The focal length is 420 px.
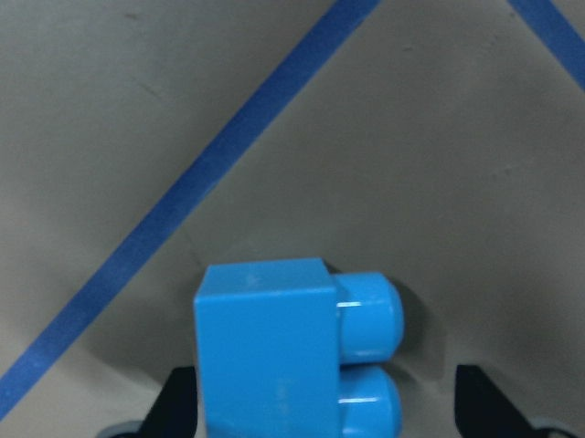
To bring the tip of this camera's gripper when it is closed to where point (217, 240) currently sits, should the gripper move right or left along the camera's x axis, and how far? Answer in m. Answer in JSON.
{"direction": "left", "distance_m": 0.038}

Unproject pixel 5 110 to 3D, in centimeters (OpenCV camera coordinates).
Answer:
(-8.8, -3.3, 12.8)

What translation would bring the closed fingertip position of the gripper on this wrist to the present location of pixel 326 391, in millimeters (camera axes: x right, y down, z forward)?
(-4, -11, -46)

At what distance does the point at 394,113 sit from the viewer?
136 millimetres

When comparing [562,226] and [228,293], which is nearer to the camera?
[228,293]

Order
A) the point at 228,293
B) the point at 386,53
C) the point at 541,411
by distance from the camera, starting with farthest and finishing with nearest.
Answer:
the point at 541,411 → the point at 386,53 → the point at 228,293

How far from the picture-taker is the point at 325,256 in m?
0.143

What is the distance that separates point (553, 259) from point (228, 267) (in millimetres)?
113

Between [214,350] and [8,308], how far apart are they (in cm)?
7.9

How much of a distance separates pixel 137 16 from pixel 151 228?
0.064 metres

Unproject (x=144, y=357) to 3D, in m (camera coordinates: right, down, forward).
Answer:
(-0.051, 0.047, 0.145)

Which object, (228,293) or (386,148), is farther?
(386,148)

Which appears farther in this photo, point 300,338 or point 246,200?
point 246,200

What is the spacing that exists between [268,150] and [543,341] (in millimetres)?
121

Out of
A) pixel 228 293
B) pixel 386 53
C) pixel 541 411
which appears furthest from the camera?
pixel 541 411

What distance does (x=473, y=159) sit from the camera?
0.140 m

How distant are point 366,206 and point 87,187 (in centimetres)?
9.0

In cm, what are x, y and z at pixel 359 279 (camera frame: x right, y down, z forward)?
(1.9, 1.7, 12.2)

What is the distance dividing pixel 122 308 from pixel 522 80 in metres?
0.151

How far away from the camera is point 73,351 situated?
0.469ft

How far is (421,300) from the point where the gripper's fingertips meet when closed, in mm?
45

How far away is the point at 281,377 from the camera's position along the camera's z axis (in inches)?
4.41

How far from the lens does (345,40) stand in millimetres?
131

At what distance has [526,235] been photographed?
146 mm

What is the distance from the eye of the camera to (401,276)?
146 mm

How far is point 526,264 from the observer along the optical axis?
0.486 ft
